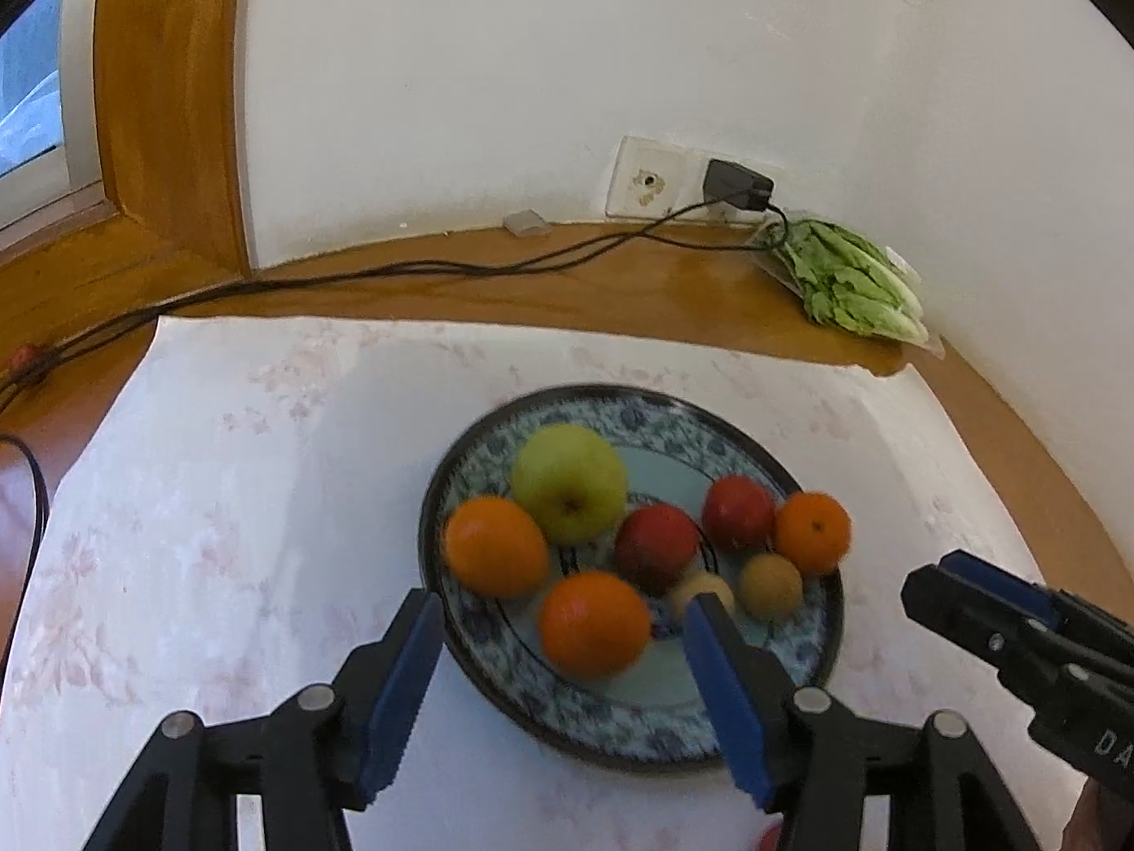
Q1. Is the orange at (596,626) too wide for the jaws at an opening of 5.3 centimeters? Yes or no?
A1. no

Q2. quick one: in the image, would the blue-patterned plate at (642,718) go down or up to get to the green apple at (569,478)?
A2. up

Q3. Ignoring horizontal offset, is the blue-patterned plate at (642,718) down or up from the red apple at (655,548) in the frame?
A3. down

Q4. Imagine sliding the orange at (596,626) to where the red apple at (655,548) is: how far left/right, up/down and forward/back does it go, by the camera's axes?
A4. 2.3 centimeters right, then 1.8 centimeters up, then 3.0 centimeters forward

